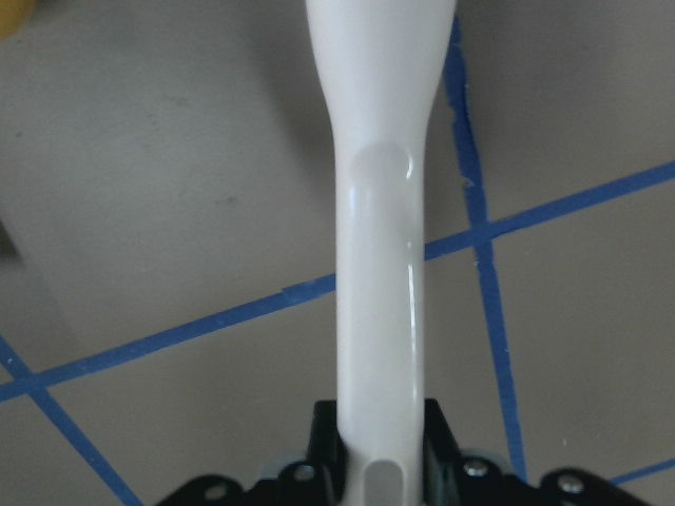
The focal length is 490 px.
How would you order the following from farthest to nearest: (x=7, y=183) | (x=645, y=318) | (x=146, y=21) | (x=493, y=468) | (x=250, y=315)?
1. (x=645, y=318)
2. (x=250, y=315)
3. (x=7, y=183)
4. (x=146, y=21)
5. (x=493, y=468)

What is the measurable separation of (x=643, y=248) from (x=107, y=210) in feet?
0.852

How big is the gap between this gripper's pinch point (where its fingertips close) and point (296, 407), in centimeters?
12.3

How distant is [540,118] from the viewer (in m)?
0.212

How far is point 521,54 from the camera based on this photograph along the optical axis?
0.651 feet

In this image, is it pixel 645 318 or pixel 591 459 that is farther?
pixel 591 459

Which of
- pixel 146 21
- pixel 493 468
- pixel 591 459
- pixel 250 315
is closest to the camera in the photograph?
pixel 493 468

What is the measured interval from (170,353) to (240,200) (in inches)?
3.63

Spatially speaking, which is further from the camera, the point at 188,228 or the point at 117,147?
the point at 188,228

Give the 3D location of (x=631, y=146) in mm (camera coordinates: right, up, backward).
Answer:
(133, 48, -224)

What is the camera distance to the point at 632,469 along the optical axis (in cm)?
33.7

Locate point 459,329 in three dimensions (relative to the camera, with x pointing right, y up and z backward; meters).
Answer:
(0.062, -0.043, -0.262)

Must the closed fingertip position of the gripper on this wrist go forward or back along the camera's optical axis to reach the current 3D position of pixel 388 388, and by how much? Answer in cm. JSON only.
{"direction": "back", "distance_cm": 3.2}

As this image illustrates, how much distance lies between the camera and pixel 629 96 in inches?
8.40

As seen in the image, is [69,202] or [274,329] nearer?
[69,202]

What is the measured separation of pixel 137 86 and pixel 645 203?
0.237 m

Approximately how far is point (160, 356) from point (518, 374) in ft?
0.651

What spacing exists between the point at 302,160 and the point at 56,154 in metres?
0.098

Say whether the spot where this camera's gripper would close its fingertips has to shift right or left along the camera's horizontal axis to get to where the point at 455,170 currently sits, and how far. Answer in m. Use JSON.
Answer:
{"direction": "right", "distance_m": 0.039}

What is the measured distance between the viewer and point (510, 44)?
0.196 m

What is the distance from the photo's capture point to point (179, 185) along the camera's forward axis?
0.207 m

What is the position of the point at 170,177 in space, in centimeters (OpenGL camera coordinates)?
(-7.3, 3.0, -20.4)

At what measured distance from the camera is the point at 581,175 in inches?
8.96

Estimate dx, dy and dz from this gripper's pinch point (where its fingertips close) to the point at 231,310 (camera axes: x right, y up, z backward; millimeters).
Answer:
(-66, 30, -80)

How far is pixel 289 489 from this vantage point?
107mm

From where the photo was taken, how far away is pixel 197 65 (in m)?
0.185

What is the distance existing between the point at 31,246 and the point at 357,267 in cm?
16.4
